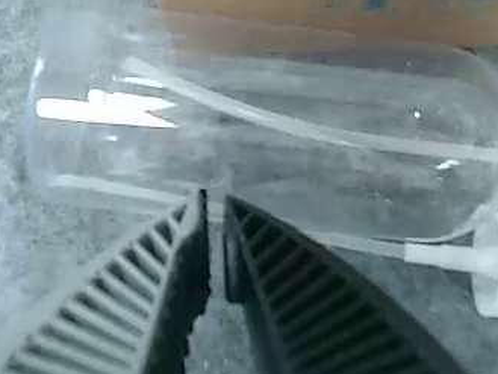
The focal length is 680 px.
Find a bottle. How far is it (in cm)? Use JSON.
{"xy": [351, 135], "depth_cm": 14.5}
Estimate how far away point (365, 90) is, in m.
0.147
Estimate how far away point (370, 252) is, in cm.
15.6
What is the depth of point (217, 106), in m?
0.146
